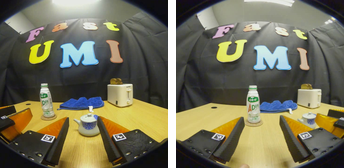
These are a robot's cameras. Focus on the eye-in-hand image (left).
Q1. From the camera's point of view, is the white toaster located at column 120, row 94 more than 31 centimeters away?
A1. yes

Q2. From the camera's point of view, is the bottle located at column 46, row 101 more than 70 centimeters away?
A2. no

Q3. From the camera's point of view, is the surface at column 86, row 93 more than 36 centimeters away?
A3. yes

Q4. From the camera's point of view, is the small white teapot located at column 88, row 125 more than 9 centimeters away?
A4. yes

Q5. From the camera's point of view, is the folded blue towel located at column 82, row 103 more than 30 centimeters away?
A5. yes

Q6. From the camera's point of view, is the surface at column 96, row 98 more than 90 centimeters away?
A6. no

